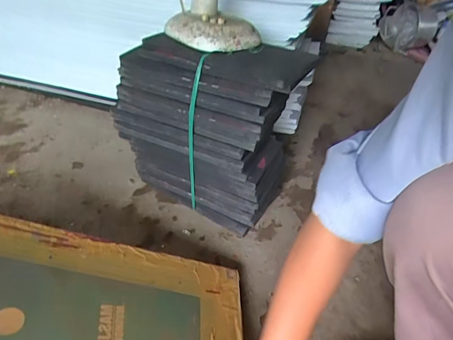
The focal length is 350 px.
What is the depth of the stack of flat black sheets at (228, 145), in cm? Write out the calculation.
Endpoints: (295, 50), (239, 235)
Real size ≈ 38.0 cm
Size in pixels = √((295 - 239)² + (235 - 50)²) = 193 px
Distance = focal length × real size / size in pixels = 350 × 38.0 / 193 = 68.9 cm
